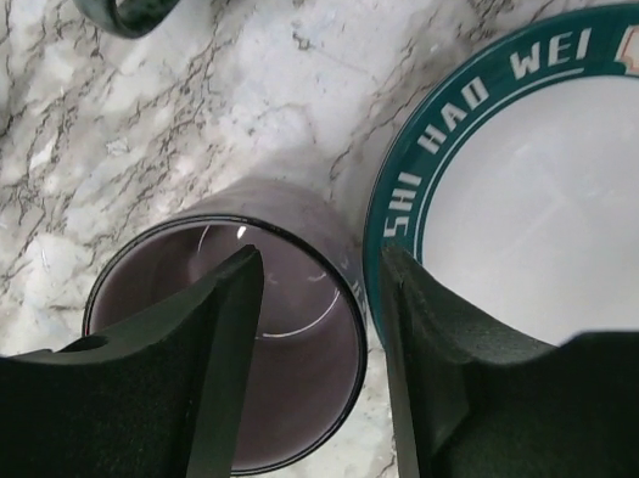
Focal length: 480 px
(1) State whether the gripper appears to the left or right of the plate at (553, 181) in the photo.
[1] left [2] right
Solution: [1]
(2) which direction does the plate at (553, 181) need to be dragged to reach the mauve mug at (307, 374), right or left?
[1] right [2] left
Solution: [2]
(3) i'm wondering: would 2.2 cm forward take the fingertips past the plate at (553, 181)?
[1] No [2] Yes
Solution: [1]
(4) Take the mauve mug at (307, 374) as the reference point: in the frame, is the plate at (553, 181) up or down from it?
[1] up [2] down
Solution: [1]
